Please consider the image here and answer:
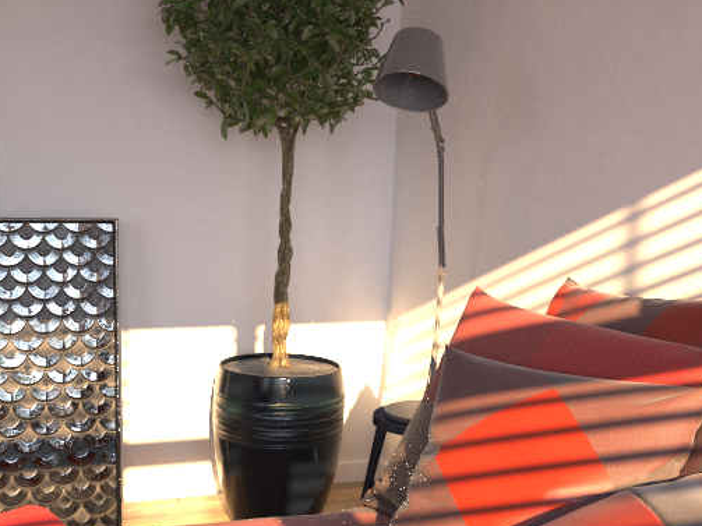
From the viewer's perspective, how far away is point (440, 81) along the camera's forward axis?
3.05m

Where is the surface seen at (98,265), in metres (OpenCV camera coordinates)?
(-0.82, 0.01, 4.05)

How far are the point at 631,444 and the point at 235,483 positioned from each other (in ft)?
6.60

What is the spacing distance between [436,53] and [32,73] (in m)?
1.59

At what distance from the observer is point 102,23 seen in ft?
13.6

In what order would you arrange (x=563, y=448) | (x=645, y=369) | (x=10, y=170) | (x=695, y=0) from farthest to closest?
(x=10, y=170) > (x=695, y=0) > (x=645, y=369) > (x=563, y=448)

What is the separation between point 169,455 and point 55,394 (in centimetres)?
58

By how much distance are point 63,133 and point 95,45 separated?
0.31 m

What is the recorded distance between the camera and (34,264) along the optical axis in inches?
156

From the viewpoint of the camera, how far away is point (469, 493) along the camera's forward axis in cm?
232

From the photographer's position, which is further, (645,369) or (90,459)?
(90,459)

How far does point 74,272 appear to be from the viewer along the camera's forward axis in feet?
13.2

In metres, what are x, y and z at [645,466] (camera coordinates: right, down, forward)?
(0.54, 0.38, 2.26)

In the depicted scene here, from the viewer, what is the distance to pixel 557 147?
3596 mm

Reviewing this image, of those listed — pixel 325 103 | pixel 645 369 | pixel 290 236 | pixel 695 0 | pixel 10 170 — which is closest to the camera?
pixel 645 369

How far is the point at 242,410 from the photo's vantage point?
3977 millimetres

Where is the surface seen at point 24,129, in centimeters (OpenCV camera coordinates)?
(-107, -44, 409)

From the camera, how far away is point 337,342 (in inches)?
182

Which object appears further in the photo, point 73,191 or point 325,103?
point 73,191

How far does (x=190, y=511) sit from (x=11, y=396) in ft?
2.49

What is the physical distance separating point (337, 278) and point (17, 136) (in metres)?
1.25

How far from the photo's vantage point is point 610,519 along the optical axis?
6.09 feet
